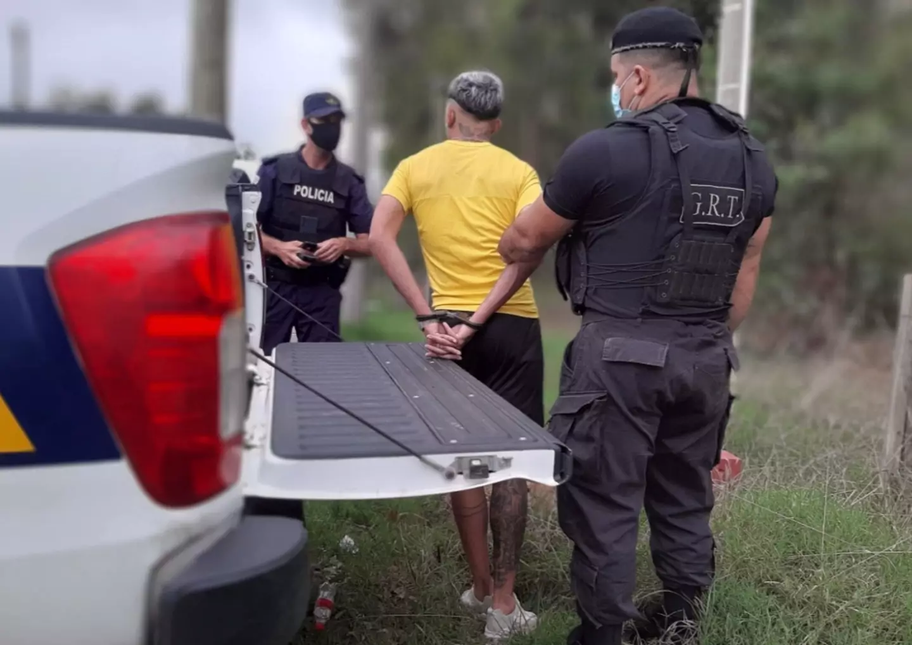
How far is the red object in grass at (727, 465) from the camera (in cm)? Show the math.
Opposite edges: (724, 449), (724, 483)
True span ≈ 15.0 cm
Span in pixels = 483 − 449 = 34 px
Focal length ≈ 860 px
Distance = focal length × true span / span in pixels = 860 × 15.0 / 34 = 379.4 cm
